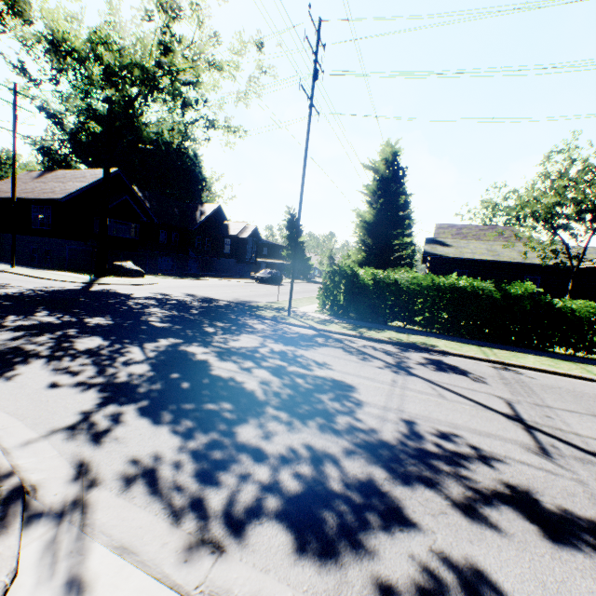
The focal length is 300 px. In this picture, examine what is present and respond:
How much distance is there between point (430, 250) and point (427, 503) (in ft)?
85.0

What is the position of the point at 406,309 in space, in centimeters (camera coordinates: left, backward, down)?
(-476, -1306, 51)

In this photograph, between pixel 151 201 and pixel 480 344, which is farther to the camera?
pixel 151 201

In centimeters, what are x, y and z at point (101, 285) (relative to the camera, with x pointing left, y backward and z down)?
(1127, -1705, -72)

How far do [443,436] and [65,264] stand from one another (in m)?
33.4

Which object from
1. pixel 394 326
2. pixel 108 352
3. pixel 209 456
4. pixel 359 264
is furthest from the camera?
pixel 359 264

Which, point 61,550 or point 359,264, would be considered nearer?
point 61,550

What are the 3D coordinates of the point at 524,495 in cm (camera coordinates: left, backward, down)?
(-245, -322, 214)

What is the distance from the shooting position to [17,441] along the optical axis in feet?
10.6

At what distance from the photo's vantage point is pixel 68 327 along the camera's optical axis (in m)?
7.87

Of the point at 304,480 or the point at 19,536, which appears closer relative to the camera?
the point at 19,536

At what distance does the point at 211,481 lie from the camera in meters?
2.94

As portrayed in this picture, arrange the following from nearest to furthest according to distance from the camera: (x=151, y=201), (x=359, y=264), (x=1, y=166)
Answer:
(x=359, y=264) → (x=151, y=201) → (x=1, y=166)

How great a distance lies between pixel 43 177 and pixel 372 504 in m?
44.0

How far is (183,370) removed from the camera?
5.79m

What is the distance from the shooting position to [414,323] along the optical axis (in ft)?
43.0

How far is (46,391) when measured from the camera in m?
4.41

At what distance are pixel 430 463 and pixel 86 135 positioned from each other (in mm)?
65116

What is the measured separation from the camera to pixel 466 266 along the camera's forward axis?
82.1ft

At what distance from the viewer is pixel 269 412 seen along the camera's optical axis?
447 centimetres

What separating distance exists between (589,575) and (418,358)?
6424mm

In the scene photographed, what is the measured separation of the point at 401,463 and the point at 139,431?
320 cm

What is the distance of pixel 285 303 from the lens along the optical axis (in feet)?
57.3
